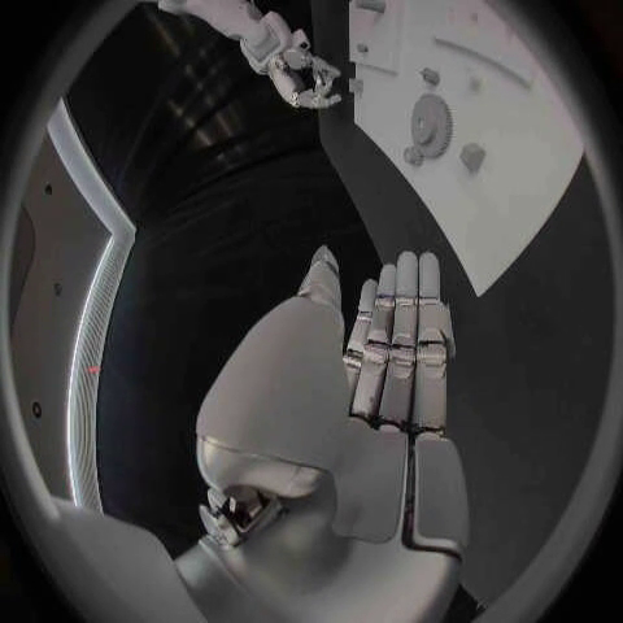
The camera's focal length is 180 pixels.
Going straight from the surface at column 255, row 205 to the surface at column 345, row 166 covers 84 cm.
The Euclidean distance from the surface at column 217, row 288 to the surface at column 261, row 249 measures 28 cm.
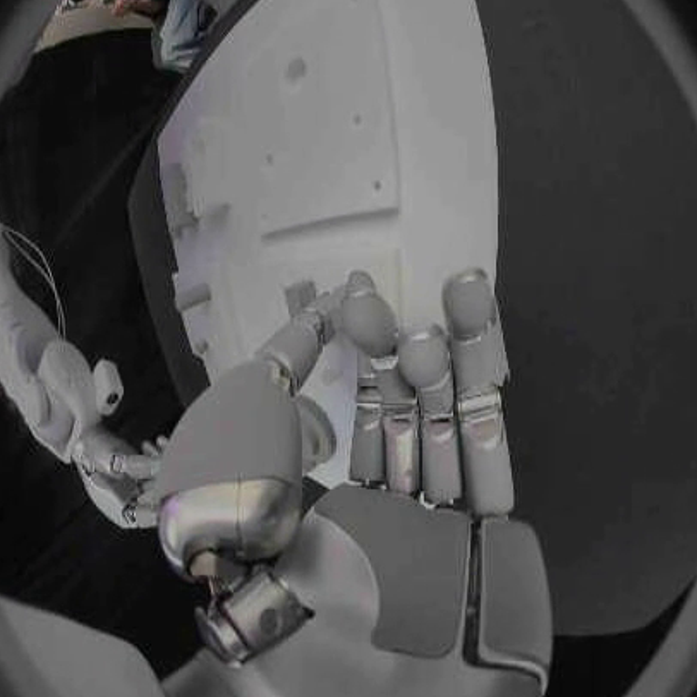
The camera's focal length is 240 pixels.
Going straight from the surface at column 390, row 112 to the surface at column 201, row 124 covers 16 cm.
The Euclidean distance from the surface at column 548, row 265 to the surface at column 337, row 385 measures 16 cm.
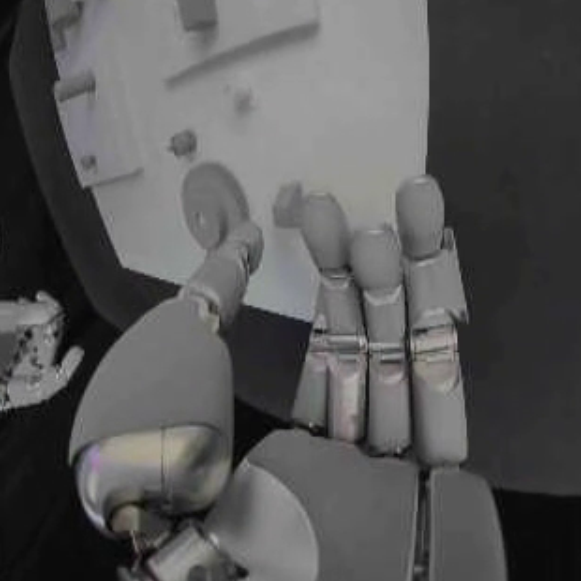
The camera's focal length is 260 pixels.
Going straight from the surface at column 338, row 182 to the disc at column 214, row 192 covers 9 cm.
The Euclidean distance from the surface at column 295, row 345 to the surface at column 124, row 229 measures 24 cm.
